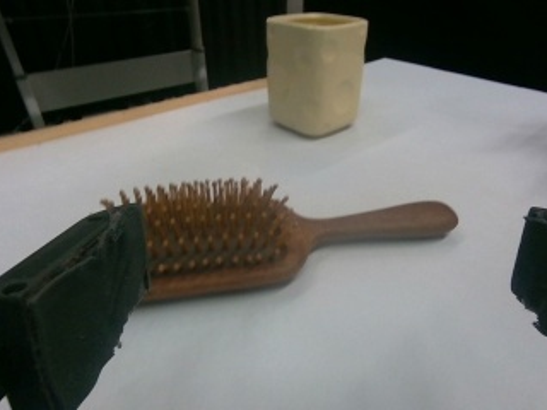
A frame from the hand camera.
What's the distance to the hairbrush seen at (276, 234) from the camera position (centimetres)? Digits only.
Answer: 22.0
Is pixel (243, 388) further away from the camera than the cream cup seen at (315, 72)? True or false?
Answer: False.
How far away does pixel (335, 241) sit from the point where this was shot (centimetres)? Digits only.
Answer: 24.7
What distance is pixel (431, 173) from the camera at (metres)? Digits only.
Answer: 0.327
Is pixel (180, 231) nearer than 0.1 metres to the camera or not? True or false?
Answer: False.
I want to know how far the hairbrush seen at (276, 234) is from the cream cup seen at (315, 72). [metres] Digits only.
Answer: 0.194
